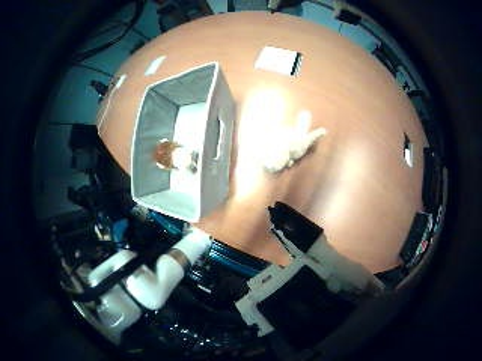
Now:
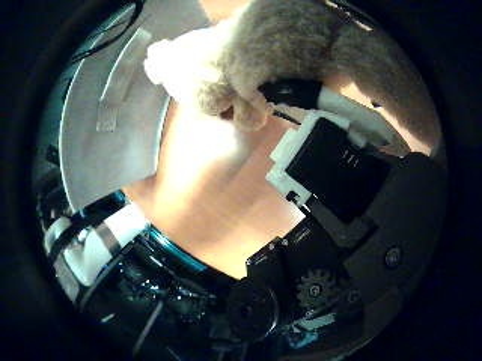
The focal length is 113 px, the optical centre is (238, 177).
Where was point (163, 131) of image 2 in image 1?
[230, 174]
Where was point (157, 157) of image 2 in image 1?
[228, 189]
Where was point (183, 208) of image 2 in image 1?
[248, 216]
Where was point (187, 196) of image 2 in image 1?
[251, 207]
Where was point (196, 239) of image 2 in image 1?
[257, 238]
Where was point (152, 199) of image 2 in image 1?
[223, 217]
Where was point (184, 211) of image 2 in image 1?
[249, 218]
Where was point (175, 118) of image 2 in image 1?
[238, 166]
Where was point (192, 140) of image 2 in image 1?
[250, 176]
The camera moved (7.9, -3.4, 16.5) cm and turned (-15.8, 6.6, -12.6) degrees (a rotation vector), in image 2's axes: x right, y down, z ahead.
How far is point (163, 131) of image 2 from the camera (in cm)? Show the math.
In image 1: (230, 174)
Lens distortion: too large to triangulate
Depth by eye ≈ 16.3 cm
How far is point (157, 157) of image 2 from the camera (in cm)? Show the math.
In image 1: (228, 189)
Lens distortion: too large to triangulate
Depth by eye ≈ 17.7 cm
